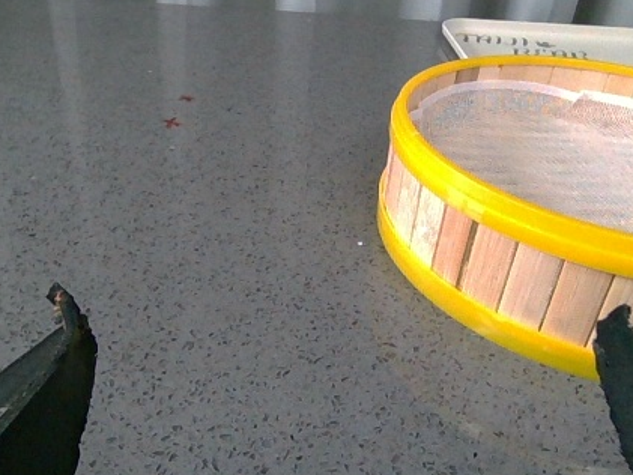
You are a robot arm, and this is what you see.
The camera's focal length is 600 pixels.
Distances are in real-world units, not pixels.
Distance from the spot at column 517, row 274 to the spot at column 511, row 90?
19.4 cm
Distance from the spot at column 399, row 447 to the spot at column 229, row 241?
14.2 cm
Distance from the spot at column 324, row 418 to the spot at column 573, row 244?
11.2 cm
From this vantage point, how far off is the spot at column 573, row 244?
22.6 cm
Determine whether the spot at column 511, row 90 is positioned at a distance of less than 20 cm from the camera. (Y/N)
N
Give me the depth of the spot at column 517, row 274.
24.5 cm
